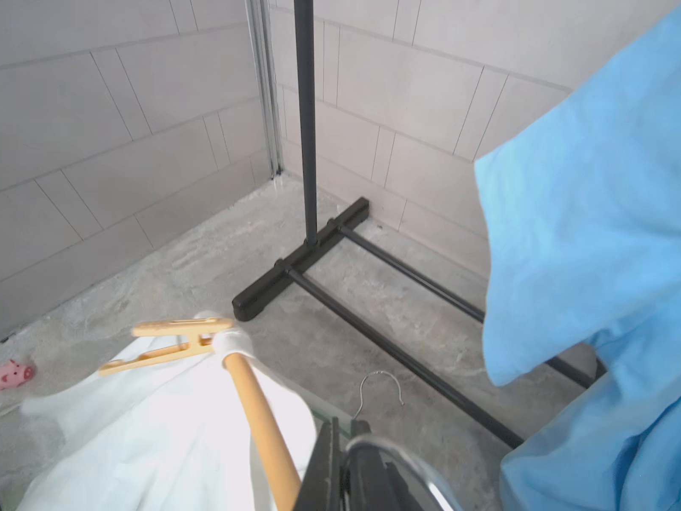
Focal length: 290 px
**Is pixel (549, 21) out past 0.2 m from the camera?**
Yep

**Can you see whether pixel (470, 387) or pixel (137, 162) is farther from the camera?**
That's pixel (137, 162).

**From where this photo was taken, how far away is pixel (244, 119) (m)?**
It's about 0.720 m away.

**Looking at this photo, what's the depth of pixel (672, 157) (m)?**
That's 0.100 m.

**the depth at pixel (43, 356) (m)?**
Looks like 0.456 m.

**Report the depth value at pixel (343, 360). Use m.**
I'd say 0.471 m.

